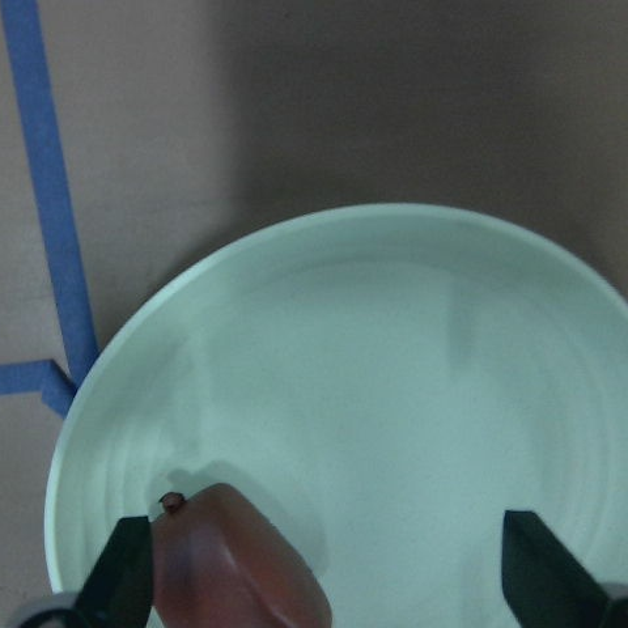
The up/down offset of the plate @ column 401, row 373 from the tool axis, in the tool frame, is 34 millimetres up.
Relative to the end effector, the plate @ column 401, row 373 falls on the right.
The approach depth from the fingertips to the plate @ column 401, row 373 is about 44 millimetres.
